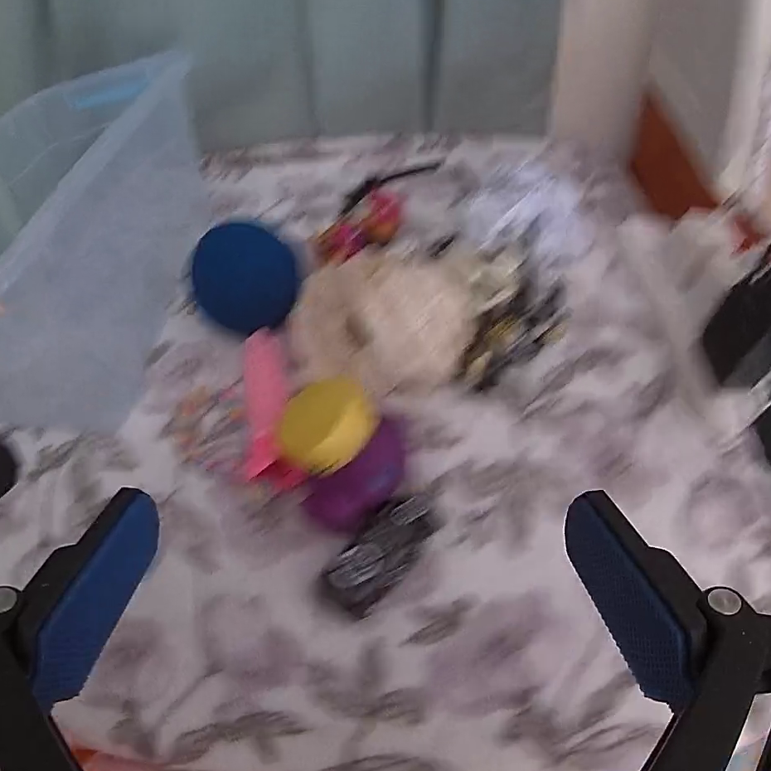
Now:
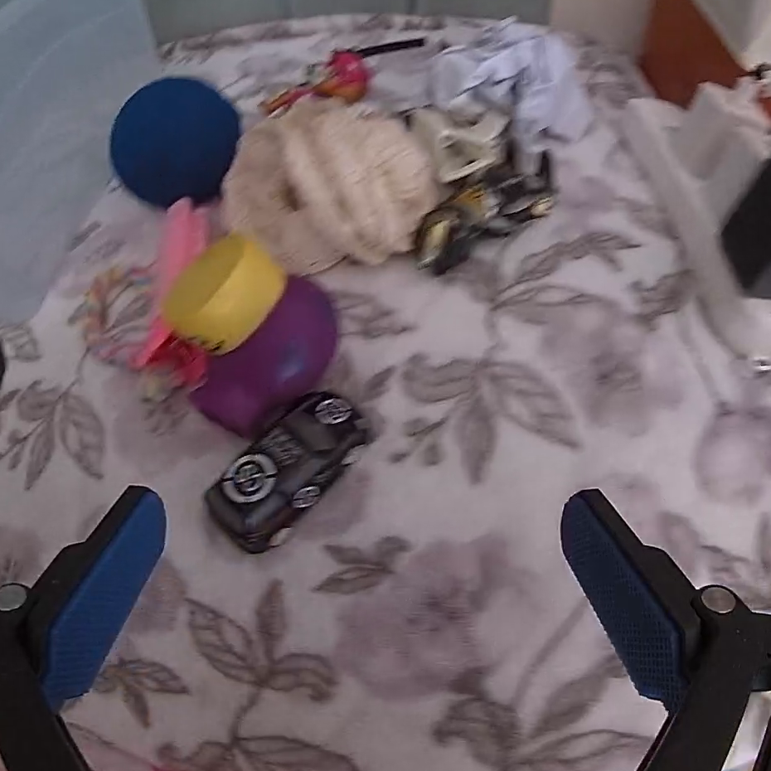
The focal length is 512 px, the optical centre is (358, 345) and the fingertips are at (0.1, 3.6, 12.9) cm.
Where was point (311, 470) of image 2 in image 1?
[399, 555]
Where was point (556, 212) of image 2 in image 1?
[567, 330]
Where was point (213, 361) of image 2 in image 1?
[319, 479]
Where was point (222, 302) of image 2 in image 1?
[333, 439]
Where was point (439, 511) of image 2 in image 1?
[494, 576]
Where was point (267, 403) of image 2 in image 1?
[362, 509]
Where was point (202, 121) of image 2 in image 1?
[273, 262]
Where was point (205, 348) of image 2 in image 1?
[312, 470]
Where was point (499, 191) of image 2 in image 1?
[523, 321]
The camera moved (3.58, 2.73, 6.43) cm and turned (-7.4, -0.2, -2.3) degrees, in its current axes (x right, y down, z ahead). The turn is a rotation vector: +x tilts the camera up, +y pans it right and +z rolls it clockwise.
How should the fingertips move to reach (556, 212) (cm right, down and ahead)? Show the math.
Match in image 1: (567, 330)
Lens distortion: too large to triangulate
Depth by eye ≈ 26.5 cm
Right of the camera ≈ 11.1 cm
Down from the camera ≈ -7.4 cm
From the fingertips = (right, down, depth) − fingertips = (11.1, -7.4, 26.5) − (0.1, 3.6, 12.9) = (11.0, -11.0, 13.6) cm
Between the fingers? no
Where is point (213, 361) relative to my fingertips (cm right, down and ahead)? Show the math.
Match in image 1: (319, 479)
Lens distortion: small
With the camera's turn undone = (319, 479) rotated by (7.4, 0.2, 2.3) degrees = (318, 409)
Shift in x = 318 − 213 = 105 px
Pixels from centre = 318 − 358 = -40 px
Depth = (focal length × move right − pixels from centre × move ahead) ÷ shift = (512 × 3.58 − (-40) × 6.43) ÷ 105 = (1832.96 − (-257.2)) ÷ 105 = 2090.16 ÷ 105 = 19.9 cm
Right of the camera ≈ -5.8 cm
Down from the camera ≈ 0.6 cm
From the fingertips = (right, down, depth) − fingertips = (-5.8, 0.6, 19.9) − (0.1, 3.6, 12.9) = (-5.9, -3.0, 7.0) cm
Between the fingers? no
